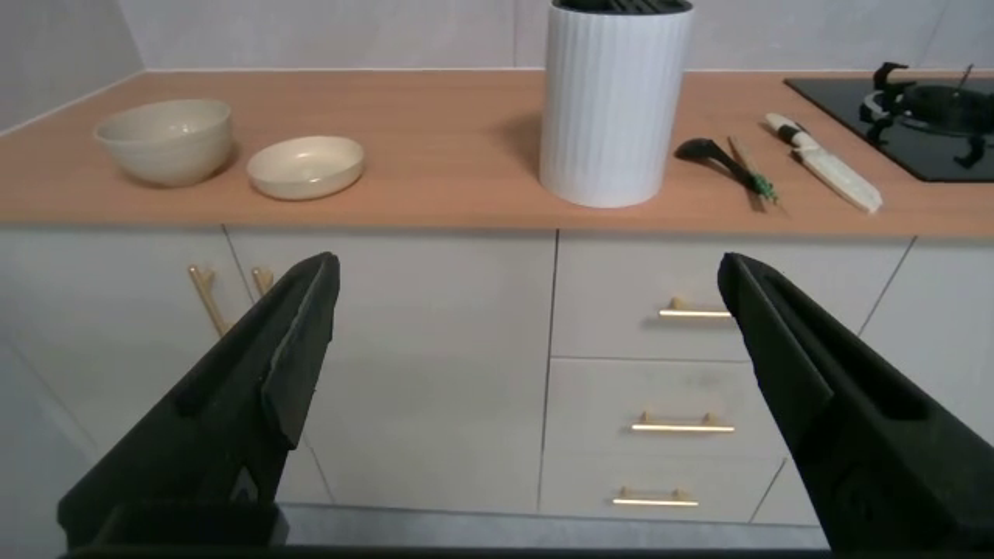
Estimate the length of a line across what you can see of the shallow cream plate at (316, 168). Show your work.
Real size ≈ 13.2 cm
Endpoints: (247, 168), (362, 168)
Apparent size = 362 - 247 = 115 px
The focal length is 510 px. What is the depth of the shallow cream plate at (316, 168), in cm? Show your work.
Distance = focal length * real size / apparent size = 510 * 13.2 / 115 = 58.5 cm
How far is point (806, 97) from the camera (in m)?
0.810
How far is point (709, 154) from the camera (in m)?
0.609
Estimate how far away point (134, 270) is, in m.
0.634
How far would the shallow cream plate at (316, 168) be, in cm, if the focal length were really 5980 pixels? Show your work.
Distance = focal length * real size / apparent size = 5980 * 13.2 / 115 = 686.4 cm
